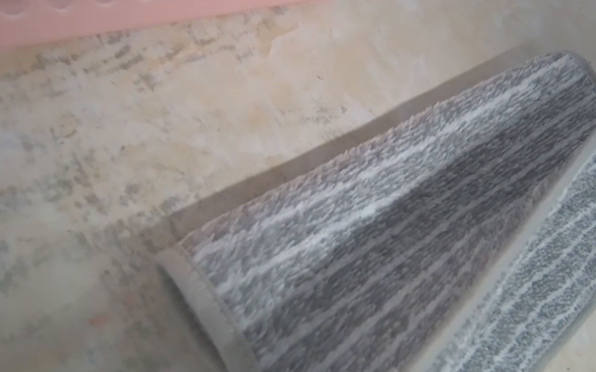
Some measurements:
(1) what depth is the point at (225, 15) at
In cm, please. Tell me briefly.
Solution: The camera is separated from the point at (225, 15) by 20.0 centimetres.
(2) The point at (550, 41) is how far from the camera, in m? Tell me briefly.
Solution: The distance from the camera to the point at (550, 41) is 0.283 metres.
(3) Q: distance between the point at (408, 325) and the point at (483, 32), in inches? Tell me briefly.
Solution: The estimated distance from the point at (483, 32) to the point at (408, 325) is 7.5 inches.
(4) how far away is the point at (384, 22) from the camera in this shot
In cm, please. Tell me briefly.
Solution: The point at (384, 22) has a depth from the camera of 23.4 centimetres.
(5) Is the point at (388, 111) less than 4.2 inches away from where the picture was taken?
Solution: no
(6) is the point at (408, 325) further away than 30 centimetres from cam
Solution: no
